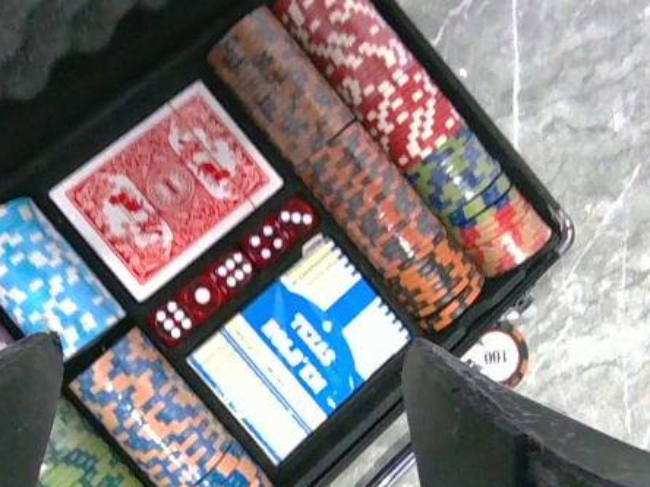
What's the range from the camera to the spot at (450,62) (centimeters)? 37 cm
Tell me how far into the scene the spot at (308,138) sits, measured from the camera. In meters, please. 0.30 m
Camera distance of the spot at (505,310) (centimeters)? 33 cm
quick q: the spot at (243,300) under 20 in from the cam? yes
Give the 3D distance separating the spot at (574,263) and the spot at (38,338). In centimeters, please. 33 cm
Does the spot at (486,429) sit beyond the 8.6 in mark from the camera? no
